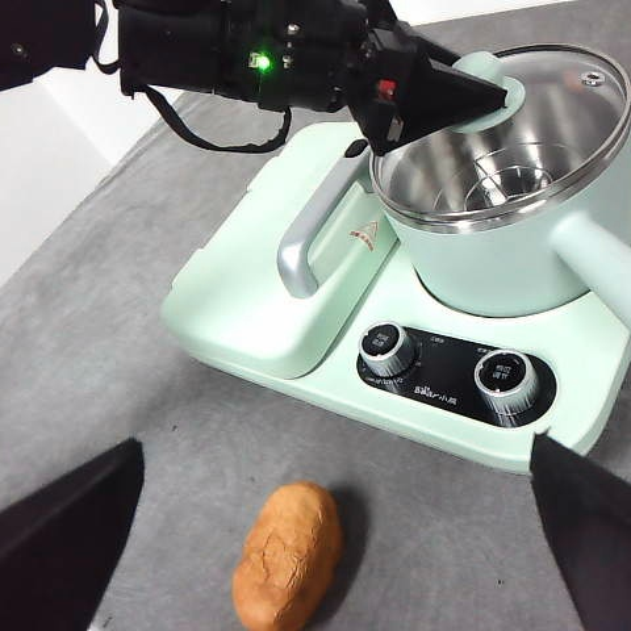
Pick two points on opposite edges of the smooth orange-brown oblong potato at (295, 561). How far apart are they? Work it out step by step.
True size ≈ 5.7 cm
Edge pixels: (245, 543), (332, 574)
Apparent size = √((332 - 245)² + (574 - 543)²) = 92 px
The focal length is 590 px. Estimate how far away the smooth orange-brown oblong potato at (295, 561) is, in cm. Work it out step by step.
Distance from the camera = focal length · true size / apparent size = 590 · 5.7 / 92 = 36.6 cm
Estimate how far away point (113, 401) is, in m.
0.59
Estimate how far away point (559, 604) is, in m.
0.32
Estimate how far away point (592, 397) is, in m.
0.33
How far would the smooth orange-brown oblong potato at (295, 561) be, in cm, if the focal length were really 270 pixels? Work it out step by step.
Distance from the camera = focal length · true size / apparent size = 270 · 5.7 / 92 = 16.7 cm
